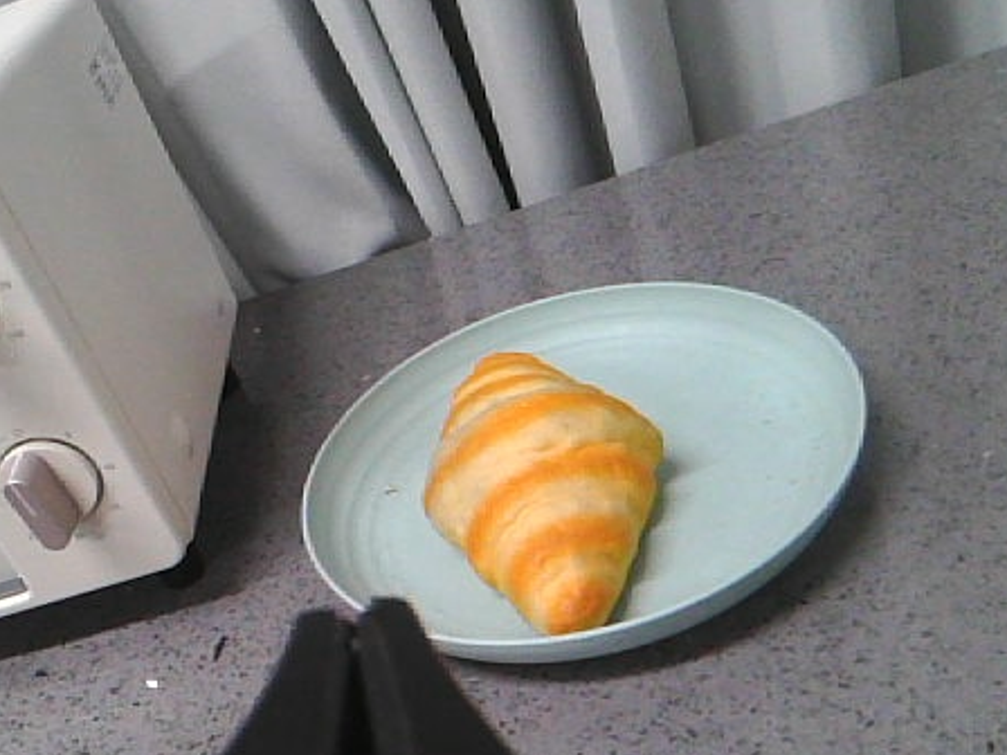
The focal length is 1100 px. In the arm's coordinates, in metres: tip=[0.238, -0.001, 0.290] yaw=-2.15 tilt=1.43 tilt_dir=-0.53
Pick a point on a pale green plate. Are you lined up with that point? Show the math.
Pale green plate: pixel (758, 414)
Spot straight below the gripper: below the image
Offset right in the image ≈ 0.090 m
Offset up in the image ≈ 0.256 m
Image right, in the arm's axes = (cos(yaw), sin(yaw)) = (cos(-2.15), sin(-2.15)) = (-0.547, -0.837)
Image up, in the arm's axes = (-sin(yaw), cos(yaw)) = (0.837, -0.547)
Move = offset right · image right + offset up · image up = 0.090 · (-0.547, -0.837) + 0.256 · (0.837, -0.547) = (0.165, -0.215) m
New position = tip + move = (0.238, -0.001) + (0.165, -0.215) = (0.403, -0.216) m
Distance to move = √(0.165² + (-0.215)²) = 0.271 m
Lined up (within 0.02 m)? 0.271 ≥ 0.02, so no
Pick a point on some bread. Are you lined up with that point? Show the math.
Bread: pixel (545, 486)
Spot straight below the gripper: below the image
Offset right in the image ≈ 0.013 m
Offset up in the image ≈ 0.207 m
Image right, in the arm's axes = (cos(yaw), sin(yaw)) = (cos(-2.15), sin(-2.15)) = (-0.547, -0.837)
Image up, in the arm's axes = (-sin(yaw), cos(yaw)) = (0.837, -0.547)
Move = offset right · image right + offset up · image up = 0.013 · (-0.547, -0.837) + 0.207 · (0.837, -0.547) = (0.166, -0.124) m
New position = tip + move = (0.238, -0.001) + (0.166, -0.124) = (0.404, -0.125) m
Distance to move = √(0.166² + (-0.124)²) = 0.207 m
Lined up (within 0.02 m)? 0.207 ≥ 0.02, so no
